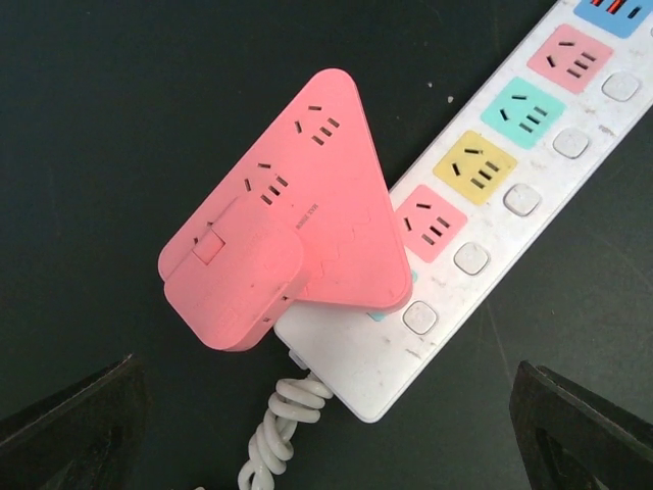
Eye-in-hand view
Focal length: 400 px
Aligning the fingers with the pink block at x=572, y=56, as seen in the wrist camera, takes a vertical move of 7 cm up.
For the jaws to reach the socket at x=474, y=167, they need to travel 8 cm to the right, 2 cm up and 15 cm forward.
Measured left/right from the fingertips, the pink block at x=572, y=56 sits 14 cm to the right.
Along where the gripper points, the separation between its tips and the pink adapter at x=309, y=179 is 13 cm.
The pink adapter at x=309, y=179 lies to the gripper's left.
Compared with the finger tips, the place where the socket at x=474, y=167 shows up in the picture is higher.
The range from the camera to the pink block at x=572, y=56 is 23 cm.
